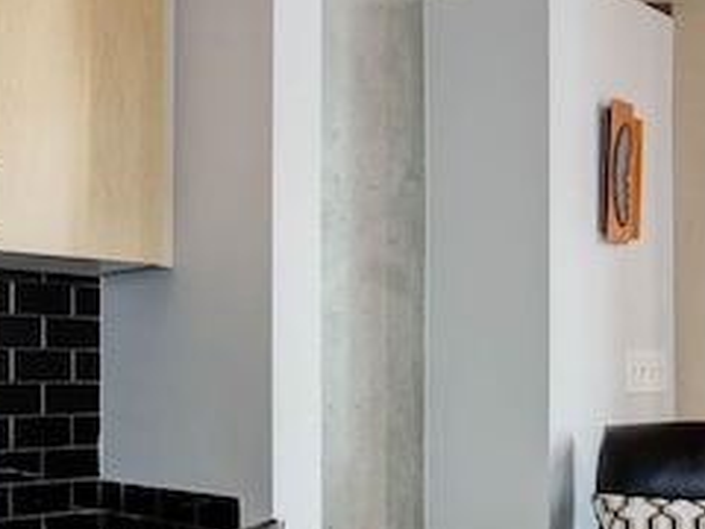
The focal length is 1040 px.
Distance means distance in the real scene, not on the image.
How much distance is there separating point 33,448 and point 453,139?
130 cm

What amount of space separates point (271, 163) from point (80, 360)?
0.79 meters

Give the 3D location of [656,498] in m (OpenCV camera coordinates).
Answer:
(0.67, 0.51, 2.22)

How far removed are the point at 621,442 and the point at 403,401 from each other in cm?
60

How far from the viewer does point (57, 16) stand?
7.16 ft

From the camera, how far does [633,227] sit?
8.89 feet

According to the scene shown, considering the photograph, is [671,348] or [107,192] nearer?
[107,192]

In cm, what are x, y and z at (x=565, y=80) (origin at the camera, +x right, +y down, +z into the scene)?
(52, -44, 257)

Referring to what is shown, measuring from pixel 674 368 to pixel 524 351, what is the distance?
59 centimetres

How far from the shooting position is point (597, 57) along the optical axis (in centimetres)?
269

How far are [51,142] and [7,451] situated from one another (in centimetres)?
74

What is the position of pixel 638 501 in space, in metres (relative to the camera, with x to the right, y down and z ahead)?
(0.60, 0.50, 2.13)

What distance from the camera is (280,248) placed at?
2.11 meters

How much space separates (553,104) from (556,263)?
0.38 meters

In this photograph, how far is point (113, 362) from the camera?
99.4 inches

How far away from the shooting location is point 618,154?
8.71ft

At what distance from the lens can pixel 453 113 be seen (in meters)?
2.74

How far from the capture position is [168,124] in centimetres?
236

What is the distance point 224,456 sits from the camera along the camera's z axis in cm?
217

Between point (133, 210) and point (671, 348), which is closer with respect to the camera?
point (133, 210)
